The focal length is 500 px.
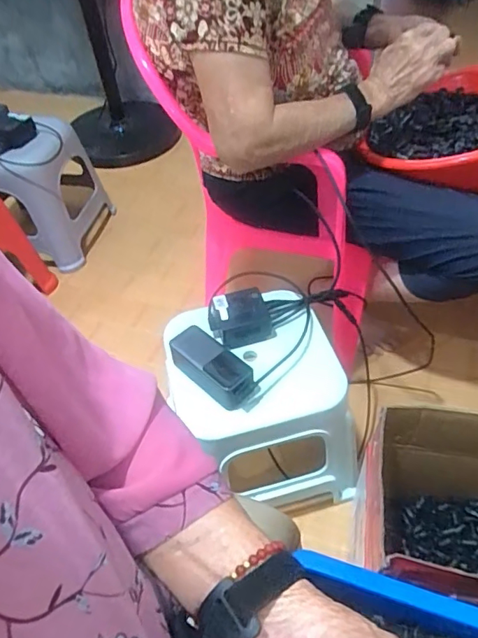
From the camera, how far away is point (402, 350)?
1.145 meters

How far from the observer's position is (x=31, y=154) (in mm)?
1258

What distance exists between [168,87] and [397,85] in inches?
13.25

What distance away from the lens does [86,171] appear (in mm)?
1460

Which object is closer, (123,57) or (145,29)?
(145,29)

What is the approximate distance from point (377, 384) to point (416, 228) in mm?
385

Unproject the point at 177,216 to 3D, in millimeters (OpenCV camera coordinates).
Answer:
(-226, -375, 1837)

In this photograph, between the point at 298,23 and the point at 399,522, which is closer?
the point at 298,23

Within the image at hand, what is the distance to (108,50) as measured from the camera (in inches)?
68.96

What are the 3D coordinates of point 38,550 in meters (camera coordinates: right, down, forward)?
(-0.089, 0.103, 0.222)

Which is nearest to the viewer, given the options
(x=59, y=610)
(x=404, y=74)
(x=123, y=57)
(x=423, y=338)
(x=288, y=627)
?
(x=59, y=610)

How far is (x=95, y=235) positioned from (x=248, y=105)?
979 mm

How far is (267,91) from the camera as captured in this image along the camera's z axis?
2.135 feet

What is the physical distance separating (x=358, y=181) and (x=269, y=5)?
278 mm

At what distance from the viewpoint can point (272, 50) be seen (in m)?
0.712

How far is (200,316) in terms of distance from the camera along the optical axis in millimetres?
828

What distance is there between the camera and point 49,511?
0.761ft

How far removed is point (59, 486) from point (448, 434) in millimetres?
585

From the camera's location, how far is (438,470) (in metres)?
0.757

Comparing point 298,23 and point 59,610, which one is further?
point 298,23

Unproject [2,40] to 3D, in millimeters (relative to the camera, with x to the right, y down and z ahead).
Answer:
(-976, -1146, 2071)

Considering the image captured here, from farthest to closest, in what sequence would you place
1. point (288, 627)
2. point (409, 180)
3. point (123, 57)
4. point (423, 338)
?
point (123, 57)
point (423, 338)
point (409, 180)
point (288, 627)

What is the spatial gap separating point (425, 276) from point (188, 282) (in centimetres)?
71.2
